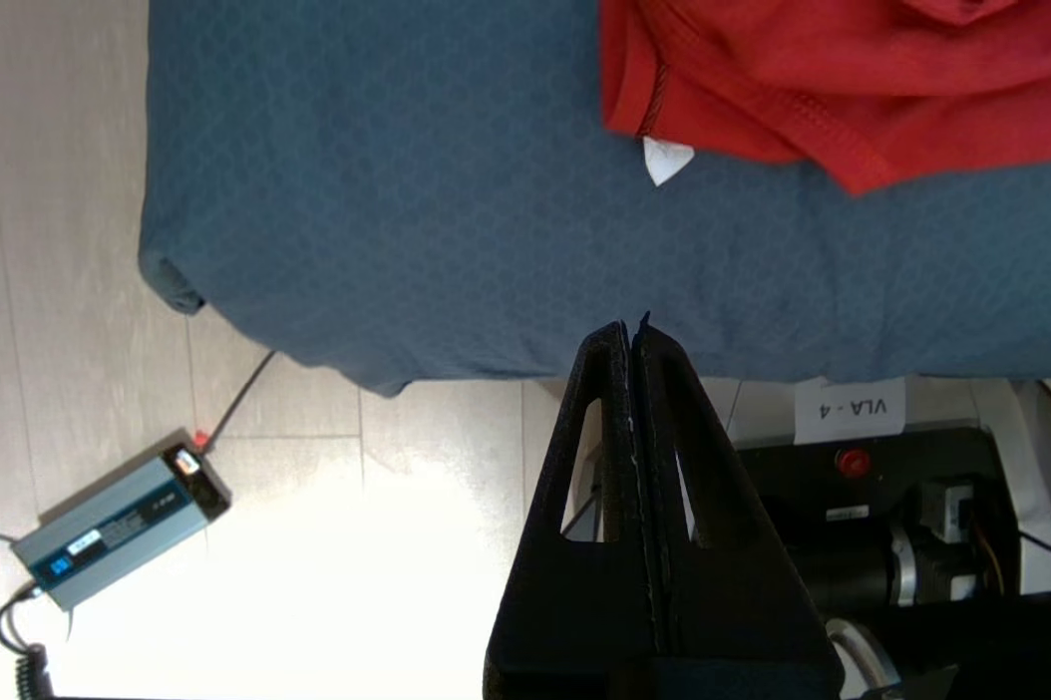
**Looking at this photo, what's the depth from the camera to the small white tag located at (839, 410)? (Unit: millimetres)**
about 571 mm

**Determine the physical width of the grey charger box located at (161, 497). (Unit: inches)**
about 4.7 in

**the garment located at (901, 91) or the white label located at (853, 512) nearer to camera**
the garment

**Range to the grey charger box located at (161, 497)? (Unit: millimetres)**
about 805 mm

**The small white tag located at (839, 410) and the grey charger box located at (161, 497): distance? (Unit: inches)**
about 31.4 in

